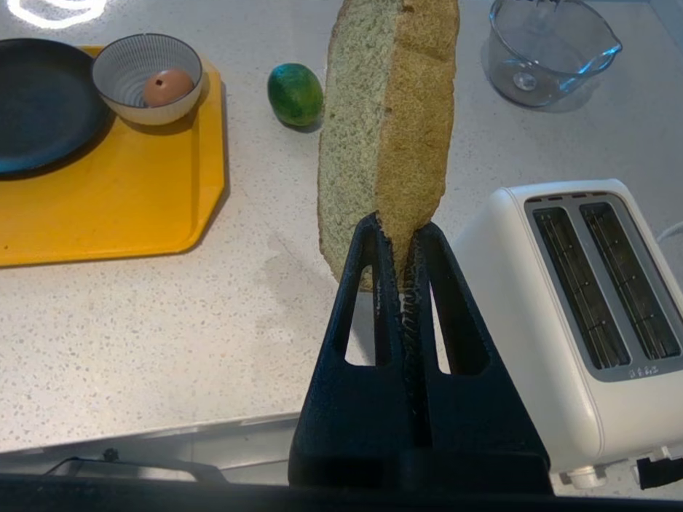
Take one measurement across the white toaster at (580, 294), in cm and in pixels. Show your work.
Physical span ≈ 21.2 cm
Opposite edges: (532, 185), (650, 452)
Span in the image = sqrt((650 - 532)^2 + (452 - 185)^2) = 292 px
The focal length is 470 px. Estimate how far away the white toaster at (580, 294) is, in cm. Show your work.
Depth = focal length * physical span / span in the image = 470 * 21.2 / 292 = 34.1 cm
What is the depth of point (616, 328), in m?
0.34
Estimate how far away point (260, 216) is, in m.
0.54
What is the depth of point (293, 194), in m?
0.55
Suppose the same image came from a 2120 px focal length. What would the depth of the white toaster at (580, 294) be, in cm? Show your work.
Depth = focal length * physical span / span in the image = 2120 * 21.2 / 292 = 153.9 cm
